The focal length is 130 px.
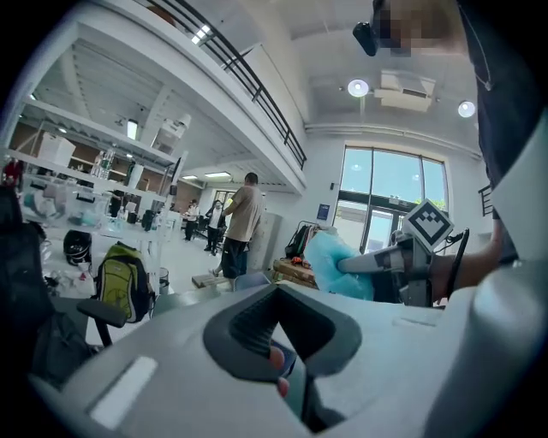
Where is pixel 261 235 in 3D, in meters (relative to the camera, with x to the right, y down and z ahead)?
(-0.388, 0.447, 3.764)

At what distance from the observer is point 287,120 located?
2818 mm

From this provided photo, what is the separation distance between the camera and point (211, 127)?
1.882 meters

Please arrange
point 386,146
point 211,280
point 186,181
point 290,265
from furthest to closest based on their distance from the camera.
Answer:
point 186,181 > point 386,146 > point 290,265 > point 211,280

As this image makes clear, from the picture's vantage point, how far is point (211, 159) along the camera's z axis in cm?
316.9

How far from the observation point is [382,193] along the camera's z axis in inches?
116.31

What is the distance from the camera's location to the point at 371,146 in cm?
316.9

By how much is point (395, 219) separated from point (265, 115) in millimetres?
3967

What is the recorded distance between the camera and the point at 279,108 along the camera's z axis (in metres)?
2.453

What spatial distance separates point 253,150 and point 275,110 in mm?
1305

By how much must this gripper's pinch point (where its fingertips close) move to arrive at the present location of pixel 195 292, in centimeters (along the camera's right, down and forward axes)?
(-107.3, 91.3, 134.3)

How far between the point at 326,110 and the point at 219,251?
6132 mm

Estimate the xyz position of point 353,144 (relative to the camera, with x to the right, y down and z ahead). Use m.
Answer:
(2.504, -2.451, 3.411)

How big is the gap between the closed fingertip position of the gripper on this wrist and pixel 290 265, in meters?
2.517

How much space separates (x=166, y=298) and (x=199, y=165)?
392.6 cm

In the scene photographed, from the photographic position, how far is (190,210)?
4132mm

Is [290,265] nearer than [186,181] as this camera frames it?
Yes

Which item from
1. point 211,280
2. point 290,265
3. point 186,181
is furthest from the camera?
point 186,181

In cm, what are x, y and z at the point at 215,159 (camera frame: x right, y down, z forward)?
(-161.5, -166.4, 314.7)

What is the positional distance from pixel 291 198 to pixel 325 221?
127.7 centimetres

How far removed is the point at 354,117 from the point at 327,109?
3.049 feet

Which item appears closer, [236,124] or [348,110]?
[236,124]

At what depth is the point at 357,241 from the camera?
3.138 m

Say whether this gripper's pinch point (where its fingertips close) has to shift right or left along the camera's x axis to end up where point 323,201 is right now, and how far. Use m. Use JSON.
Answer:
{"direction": "right", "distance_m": 1.359}

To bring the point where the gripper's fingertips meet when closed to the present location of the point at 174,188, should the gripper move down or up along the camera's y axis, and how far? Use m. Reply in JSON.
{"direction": "up", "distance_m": 0.371}

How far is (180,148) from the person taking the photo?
270.7cm

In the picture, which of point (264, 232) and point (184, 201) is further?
point (184, 201)
